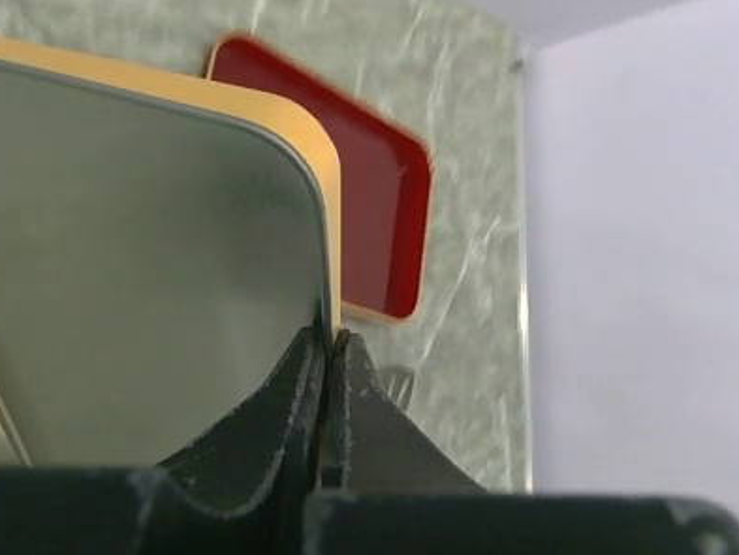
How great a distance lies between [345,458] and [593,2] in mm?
763

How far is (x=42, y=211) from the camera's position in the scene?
0.155 m

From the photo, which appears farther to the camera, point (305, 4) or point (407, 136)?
point (407, 136)

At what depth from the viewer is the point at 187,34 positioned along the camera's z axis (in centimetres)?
49.4

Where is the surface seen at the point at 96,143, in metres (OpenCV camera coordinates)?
(-0.052, -0.025, 0.138)

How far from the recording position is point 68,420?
20.0cm

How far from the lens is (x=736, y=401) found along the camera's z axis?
69.0 centimetres

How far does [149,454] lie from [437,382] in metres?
0.488

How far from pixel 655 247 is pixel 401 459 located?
0.728m

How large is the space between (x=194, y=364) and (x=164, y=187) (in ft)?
0.152

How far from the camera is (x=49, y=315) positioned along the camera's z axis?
17.5cm

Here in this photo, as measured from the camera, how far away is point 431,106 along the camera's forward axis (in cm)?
68.8

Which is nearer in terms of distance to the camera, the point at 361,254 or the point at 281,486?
the point at 281,486

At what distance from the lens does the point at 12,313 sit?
0.591 feet

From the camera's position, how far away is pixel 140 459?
0.200 m

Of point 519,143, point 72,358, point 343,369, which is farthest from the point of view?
point 519,143

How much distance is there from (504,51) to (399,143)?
23.1 centimetres

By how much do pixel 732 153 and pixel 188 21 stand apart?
0.518 metres

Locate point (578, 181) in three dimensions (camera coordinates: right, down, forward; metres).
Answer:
(0.231, -0.106, 0.812)

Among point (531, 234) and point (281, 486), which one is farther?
point (531, 234)

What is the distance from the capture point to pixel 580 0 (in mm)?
740

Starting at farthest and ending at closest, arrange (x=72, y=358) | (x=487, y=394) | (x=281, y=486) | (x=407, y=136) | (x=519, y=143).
(x=519, y=143), (x=487, y=394), (x=407, y=136), (x=72, y=358), (x=281, y=486)

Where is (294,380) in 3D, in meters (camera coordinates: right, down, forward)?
(-0.011, 0.016, 0.113)
